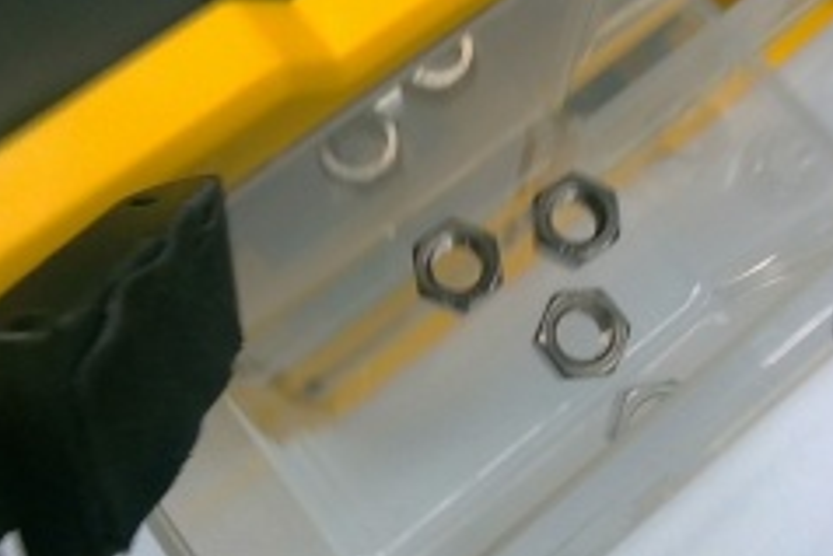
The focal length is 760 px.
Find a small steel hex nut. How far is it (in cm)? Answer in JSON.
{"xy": [575, 302], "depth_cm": 41.7}
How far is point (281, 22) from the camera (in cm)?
10.8
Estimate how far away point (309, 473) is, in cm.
39.0
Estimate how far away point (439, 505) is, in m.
0.389
